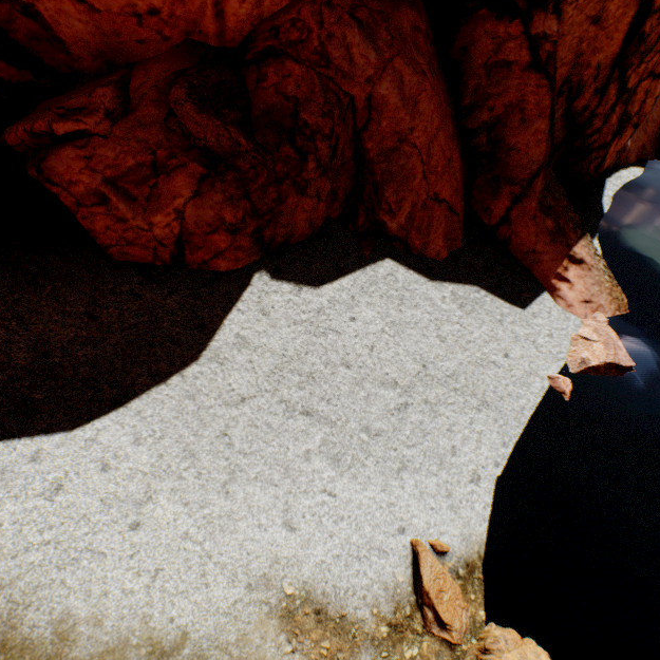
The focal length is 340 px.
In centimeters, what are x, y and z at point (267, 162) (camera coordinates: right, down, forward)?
(-149, -403, 814)

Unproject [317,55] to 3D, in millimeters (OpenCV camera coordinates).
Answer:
(-331, -7251, 8970)

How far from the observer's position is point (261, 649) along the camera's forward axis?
17.1 ft

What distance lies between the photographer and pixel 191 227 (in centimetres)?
784

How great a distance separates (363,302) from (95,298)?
6270mm

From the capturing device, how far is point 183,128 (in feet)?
26.3

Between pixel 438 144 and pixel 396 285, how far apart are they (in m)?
4.77

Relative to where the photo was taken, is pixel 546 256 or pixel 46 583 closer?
pixel 46 583

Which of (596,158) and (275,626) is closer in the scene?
(275,626)

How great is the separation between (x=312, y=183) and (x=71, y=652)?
9.78 m

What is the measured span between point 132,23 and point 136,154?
172 inches

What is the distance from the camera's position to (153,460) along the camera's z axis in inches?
251

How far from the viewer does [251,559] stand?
19.2 ft

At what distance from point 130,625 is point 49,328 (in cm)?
575

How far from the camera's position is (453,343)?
953 cm

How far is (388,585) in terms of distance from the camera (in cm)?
626

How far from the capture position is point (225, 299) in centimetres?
808

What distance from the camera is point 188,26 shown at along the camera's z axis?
910 cm

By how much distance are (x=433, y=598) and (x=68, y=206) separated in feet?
37.2

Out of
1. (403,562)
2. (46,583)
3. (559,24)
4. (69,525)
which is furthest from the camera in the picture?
(559,24)

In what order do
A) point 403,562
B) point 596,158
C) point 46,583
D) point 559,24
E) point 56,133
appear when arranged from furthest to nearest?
point 596,158 > point 559,24 > point 56,133 > point 403,562 > point 46,583

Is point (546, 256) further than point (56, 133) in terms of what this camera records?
Yes

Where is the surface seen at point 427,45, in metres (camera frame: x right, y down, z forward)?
(3.04, -8.88, 10.59)
